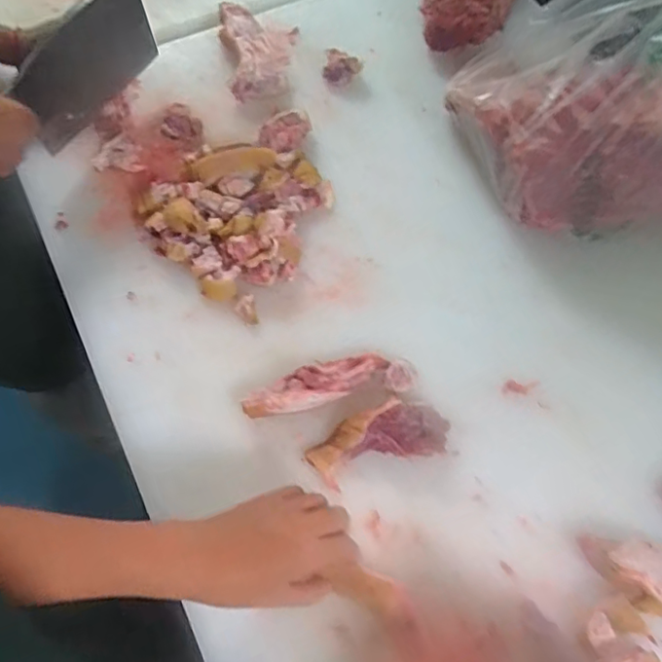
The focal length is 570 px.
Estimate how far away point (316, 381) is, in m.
0.59
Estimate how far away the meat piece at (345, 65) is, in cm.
78.3
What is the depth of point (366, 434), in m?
0.57
